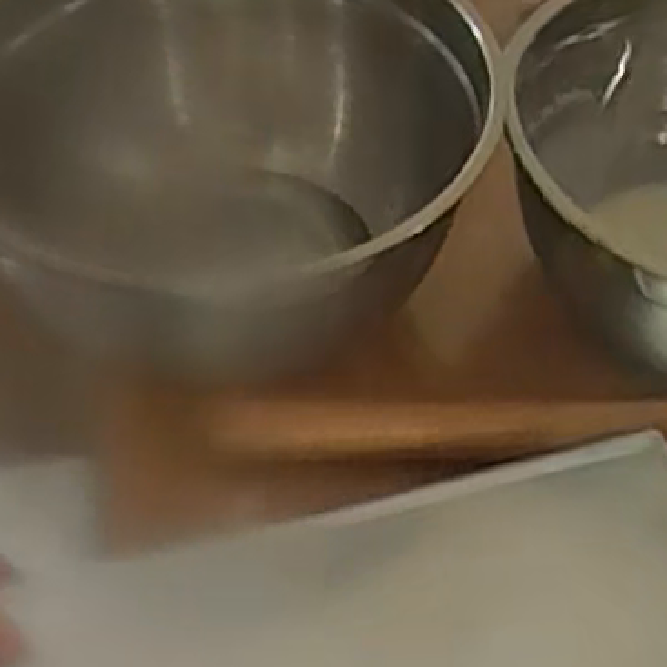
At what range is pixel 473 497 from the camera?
50.9 centimetres

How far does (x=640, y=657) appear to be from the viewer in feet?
1.57

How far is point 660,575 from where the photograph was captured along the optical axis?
49.0cm

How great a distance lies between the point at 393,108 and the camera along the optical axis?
2.286 feet

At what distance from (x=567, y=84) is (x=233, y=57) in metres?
0.20

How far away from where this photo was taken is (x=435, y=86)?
2.182ft

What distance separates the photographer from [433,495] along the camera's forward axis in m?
0.51

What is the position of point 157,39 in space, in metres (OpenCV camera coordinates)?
(-0.105, -0.175, 0.667)

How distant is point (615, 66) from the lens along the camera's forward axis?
2.040 feet

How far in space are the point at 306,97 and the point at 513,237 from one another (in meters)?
0.14

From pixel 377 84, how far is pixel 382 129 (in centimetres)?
4.5

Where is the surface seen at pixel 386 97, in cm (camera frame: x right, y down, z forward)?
(3.3, -14.6, 68.9)

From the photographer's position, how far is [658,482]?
1.646ft

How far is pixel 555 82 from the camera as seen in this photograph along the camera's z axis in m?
0.61

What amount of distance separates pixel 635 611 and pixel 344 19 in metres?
0.35

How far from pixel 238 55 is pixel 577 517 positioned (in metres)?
0.33

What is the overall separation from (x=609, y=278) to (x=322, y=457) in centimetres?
16.1

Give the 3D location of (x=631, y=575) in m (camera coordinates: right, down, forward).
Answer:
(0.128, 0.102, 0.492)
